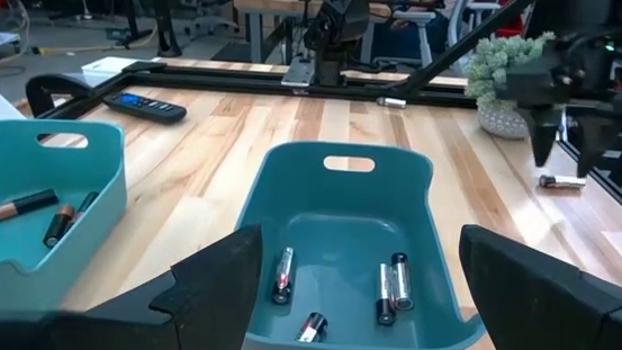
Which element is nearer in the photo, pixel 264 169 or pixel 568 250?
pixel 264 169

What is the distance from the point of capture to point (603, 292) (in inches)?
2.46

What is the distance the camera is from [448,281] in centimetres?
23.4

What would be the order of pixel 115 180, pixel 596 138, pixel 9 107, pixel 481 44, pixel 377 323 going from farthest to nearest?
1. pixel 9 107
2. pixel 481 44
3. pixel 596 138
4. pixel 115 180
5. pixel 377 323

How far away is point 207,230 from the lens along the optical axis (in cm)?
35.1

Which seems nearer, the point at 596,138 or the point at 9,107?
the point at 596,138

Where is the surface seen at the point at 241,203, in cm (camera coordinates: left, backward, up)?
(7.3, -38.9, -3.0)

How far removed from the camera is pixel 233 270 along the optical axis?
0.271 feet

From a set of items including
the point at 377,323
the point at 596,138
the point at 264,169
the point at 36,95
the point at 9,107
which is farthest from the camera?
the point at 9,107

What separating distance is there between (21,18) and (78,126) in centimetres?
482.2

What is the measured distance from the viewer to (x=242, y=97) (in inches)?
25.79

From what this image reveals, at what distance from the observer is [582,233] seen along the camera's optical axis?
1.169 ft

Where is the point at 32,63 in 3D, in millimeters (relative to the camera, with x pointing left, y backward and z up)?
(2629, -3561, 1051)

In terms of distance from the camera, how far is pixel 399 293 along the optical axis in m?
0.273

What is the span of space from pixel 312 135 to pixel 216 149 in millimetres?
136

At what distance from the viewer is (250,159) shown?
0.471 meters

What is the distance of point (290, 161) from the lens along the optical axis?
33.3cm

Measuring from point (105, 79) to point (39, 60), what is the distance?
3812 mm

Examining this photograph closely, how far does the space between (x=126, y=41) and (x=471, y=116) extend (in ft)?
13.748

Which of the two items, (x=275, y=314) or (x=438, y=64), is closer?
(x=275, y=314)

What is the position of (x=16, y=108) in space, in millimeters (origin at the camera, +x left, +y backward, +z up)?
(1611, -2066, 363)

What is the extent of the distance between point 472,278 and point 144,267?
0.939 feet

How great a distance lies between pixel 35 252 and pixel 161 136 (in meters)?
0.233
